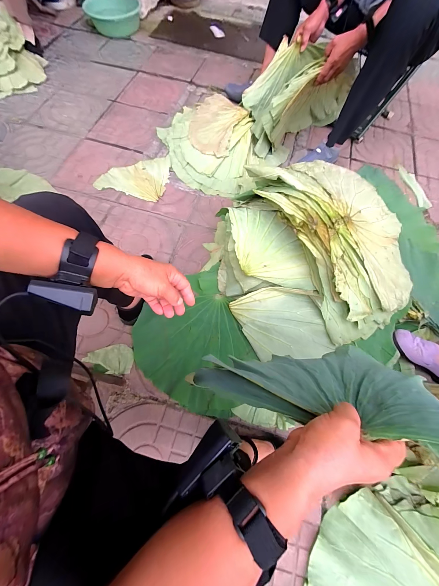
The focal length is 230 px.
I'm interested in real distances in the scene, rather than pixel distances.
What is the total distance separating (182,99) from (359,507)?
5.659ft

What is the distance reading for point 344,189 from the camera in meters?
0.665

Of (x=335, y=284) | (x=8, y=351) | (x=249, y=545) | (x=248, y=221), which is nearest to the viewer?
(x=249, y=545)

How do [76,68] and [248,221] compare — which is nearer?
[248,221]

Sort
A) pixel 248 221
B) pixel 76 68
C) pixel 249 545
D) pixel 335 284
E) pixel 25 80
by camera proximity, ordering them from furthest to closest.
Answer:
pixel 76 68 → pixel 25 80 → pixel 248 221 → pixel 335 284 → pixel 249 545

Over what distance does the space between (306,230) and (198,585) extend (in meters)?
0.578

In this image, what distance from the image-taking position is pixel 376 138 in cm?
115.1

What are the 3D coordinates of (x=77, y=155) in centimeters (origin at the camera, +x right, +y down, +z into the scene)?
(-60.8, -58.9, 98.5)

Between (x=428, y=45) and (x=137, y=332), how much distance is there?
1365 mm

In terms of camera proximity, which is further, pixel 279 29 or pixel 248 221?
pixel 279 29

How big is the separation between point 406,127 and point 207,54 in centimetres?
118.4

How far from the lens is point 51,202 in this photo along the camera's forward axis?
38.9 centimetres

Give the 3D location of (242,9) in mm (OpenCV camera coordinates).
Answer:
(158, -1953, 1587)

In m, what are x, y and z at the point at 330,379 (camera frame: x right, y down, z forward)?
(0.163, 0.127, 0.339)

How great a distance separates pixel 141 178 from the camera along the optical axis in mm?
966

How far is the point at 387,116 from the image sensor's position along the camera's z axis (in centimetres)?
119.8

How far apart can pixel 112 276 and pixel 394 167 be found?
53.41 inches

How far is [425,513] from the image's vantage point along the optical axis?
1.768 feet

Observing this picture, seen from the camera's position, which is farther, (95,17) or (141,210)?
(95,17)

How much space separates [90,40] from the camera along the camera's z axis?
138.6 cm

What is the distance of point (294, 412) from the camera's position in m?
0.282

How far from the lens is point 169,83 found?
1.251 m

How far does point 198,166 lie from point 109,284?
0.857 metres
